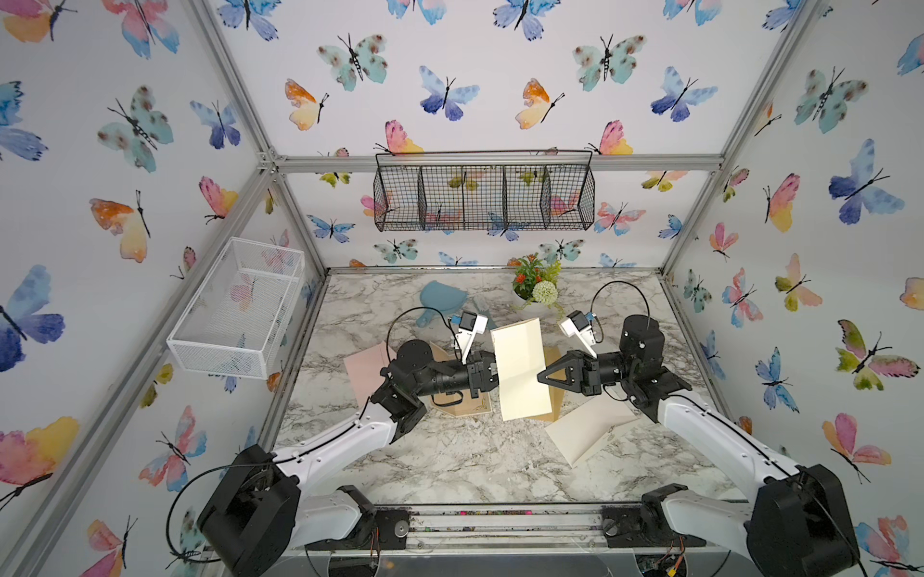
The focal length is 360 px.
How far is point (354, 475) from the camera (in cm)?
82.9
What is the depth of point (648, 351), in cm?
60.9
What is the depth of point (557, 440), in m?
0.873
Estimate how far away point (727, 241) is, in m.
0.974
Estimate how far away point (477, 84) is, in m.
0.837
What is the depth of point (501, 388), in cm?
66.2
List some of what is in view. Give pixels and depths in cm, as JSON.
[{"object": "white pot with artificial plant", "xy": [535, 285], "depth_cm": 98.0}, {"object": "aluminium base rail", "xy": [447, 530], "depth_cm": 76.7}, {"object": "teal plastic dustpan", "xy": [437, 296], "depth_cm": 116.6}]
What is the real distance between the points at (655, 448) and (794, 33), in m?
0.924
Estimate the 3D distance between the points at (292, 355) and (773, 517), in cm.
111.9
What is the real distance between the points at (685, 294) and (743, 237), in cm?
28.5
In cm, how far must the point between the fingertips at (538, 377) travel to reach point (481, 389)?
11.2
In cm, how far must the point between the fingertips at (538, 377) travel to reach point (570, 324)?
11.6
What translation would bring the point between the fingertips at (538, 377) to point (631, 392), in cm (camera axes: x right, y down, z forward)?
15.0, 1.4, -5.7
